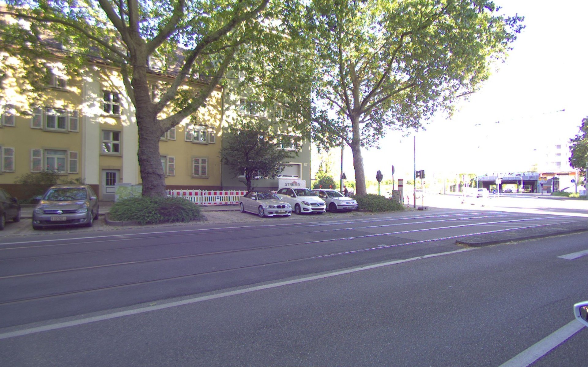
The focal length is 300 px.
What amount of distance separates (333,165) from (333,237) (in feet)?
197

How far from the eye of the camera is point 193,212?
13.8 m

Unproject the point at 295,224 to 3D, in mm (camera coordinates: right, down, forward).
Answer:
(-25, 1407, 11551)

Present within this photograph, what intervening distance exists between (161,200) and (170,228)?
4170 mm

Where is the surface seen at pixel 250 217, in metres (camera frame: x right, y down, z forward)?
(-2.26, 1.51, 14.78)

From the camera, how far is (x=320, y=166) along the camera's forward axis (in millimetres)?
65851

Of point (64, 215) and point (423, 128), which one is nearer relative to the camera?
point (64, 215)

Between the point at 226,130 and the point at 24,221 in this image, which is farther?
the point at 226,130

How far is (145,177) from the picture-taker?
552 inches

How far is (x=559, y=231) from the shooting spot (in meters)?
9.77

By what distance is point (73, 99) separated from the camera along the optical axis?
2205 centimetres

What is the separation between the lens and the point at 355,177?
883 inches

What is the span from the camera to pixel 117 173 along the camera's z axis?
77.6 feet

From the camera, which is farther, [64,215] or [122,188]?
[122,188]

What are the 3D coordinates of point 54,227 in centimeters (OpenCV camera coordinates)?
(-870, 144, 1086)

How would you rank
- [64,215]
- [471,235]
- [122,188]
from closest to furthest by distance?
[471,235], [64,215], [122,188]

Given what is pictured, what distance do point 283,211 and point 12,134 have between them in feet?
63.7

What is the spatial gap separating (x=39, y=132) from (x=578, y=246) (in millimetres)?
28761

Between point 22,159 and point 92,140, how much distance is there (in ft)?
14.0

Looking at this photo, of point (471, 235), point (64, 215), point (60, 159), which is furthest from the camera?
point (60, 159)

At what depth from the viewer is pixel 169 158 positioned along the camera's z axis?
83.9 ft

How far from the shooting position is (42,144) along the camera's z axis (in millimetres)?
21072

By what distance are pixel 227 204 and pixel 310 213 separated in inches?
277
